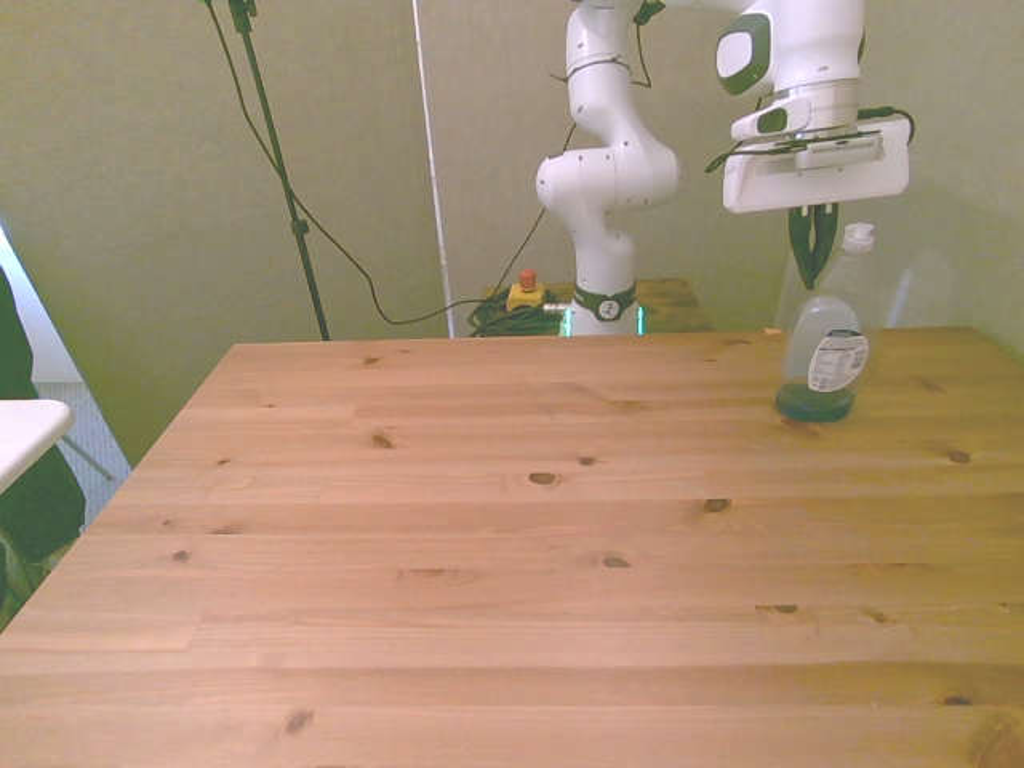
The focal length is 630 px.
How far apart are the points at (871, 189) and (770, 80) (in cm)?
16.7
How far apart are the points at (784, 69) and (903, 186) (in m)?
0.18
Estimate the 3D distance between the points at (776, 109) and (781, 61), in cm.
6.0
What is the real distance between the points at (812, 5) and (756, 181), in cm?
17.3
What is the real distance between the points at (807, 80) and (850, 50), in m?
0.05
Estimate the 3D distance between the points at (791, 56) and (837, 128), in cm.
9.1
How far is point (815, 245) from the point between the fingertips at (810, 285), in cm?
4.8
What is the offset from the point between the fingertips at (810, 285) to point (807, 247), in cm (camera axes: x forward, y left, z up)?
-2.4, 1.5, 4.1
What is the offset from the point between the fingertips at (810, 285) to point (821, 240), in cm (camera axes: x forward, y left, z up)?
-2.7, 0.0, 4.8
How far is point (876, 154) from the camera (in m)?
0.69
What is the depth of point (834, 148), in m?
0.69
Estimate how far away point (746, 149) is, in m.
0.69
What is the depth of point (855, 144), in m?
0.69
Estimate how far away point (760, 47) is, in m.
0.69
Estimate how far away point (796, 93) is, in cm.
66.8
